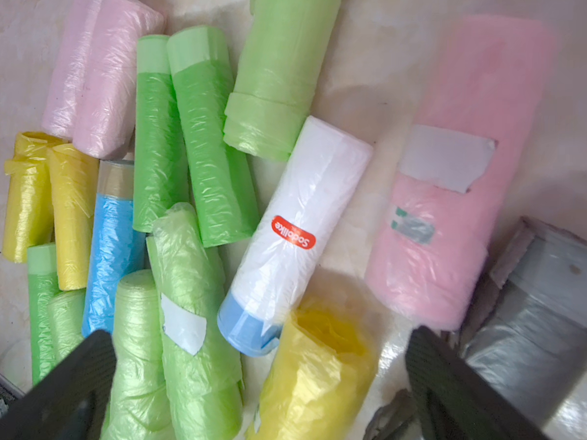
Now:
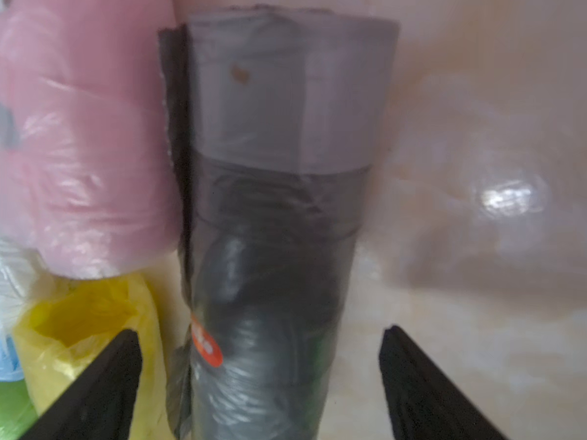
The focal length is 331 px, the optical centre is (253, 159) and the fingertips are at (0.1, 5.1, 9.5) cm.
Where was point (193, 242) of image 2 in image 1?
[484, 332]
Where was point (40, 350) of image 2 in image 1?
[317, 346]
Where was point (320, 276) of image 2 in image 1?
[565, 387]
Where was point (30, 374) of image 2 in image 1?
[296, 358]
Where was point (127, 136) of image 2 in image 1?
[476, 262]
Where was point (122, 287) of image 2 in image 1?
[345, 327]
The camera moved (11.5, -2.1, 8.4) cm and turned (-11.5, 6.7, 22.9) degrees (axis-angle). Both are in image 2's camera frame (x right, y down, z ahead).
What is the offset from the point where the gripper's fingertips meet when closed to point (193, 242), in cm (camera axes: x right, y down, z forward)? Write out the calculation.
Same point in image 1: (484, 332)
Lens distortion: small
With the camera's turn undone = (484, 332) rotated by (11.5, -6.7, -22.9) degrees = (451, 166)
Shift in x = 451 - 193 = 258 px
Pixels from centre = 451 - 253 = 198 px
Depth = (focal length · move right - pixels from centre · move ahead) / shift = (331 · 11.5 - 198 · 8.4) / 258 = (3806.5 - 1663.2) / 258 = 2143.3 / 258 = 8.3 cm
Right of the camera ≈ -1.5 cm
Down from the camera ≈ 1.9 cm
From the fingertips = (right, down, depth) - fingertips = (-1.5, 1.9, 8.3) - (0.1, 5.1, 9.5) = (-1.6, -3.2, -1.2) cm
If I closed now, would that point be between the fingertips? no
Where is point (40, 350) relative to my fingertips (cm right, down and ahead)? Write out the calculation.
Same point in image 1: (317, 346)
Lens distortion: small
With the camera's turn undone = (317, 346) rotated by (11.5, -6.7, -22.9) degrees = (323, 237)
Shift in x = 323 - 40 = 283 px
Pixels from centre = 323 - 253 = 70 px
Depth = (focal length · move right - pixels from centre · move ahead) / shift = (331 · 11.5 - 70 · 8.4) / 283 = (3806.5 - 588) / 283 = 3218.5 / 283 = 11.4 cm
Right of the camera ≈ -7.4 cm
Down from the camera ≈ 6.2 cm
From the fingertips = (right, down, depth) - fingertips = (-7.4, 6.2, 11.4) - (0.1, 5.1, 9.5) = (-7.5, 1.1, 1.9) cm
If I closed now, would that point be between the fingertips? no
